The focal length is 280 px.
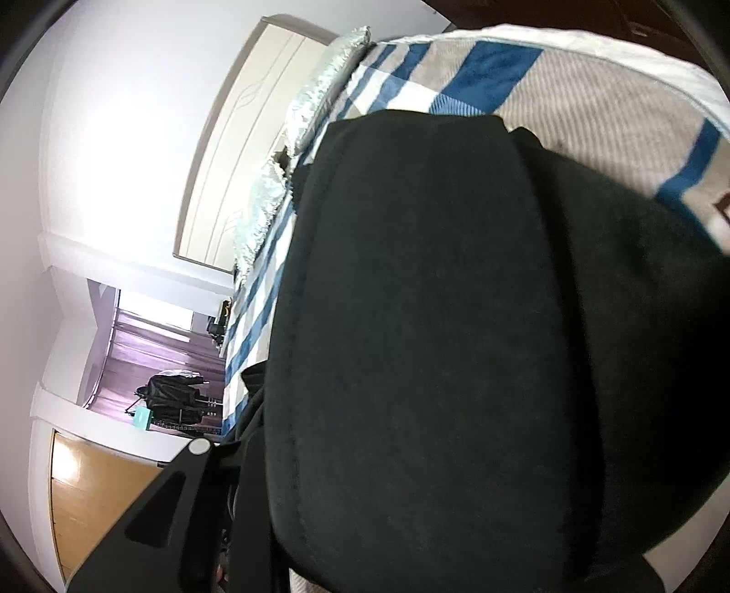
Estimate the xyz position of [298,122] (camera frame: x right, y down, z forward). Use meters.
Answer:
(-0.297, -0.811, 1.043)

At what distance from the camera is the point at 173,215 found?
1.552 m

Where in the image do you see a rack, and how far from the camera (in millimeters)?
(176, 397), 2199 millimeters

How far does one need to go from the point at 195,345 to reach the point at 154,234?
2.501 metres

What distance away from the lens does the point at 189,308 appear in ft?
7.090

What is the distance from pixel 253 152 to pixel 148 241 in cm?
110.7

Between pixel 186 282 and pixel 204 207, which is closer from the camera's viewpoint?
pixel 204 207

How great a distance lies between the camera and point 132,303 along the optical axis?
3139mm

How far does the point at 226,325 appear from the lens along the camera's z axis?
2040 mm

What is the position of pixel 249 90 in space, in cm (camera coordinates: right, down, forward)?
(-62.7, -116.2, 110.5)

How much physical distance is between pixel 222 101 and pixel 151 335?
3.656 metres

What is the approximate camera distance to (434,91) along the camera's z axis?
333mm

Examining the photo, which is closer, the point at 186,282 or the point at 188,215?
the point at 188,215

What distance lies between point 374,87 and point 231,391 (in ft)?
4.372

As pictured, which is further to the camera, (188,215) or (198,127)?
(188,215)

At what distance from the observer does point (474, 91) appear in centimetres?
23.1

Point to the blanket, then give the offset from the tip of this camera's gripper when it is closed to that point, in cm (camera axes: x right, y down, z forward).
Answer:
(570,114), offset (15.0, -17.5, -0.2)

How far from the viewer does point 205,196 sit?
1.505 m

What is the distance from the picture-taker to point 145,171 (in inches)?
49.59
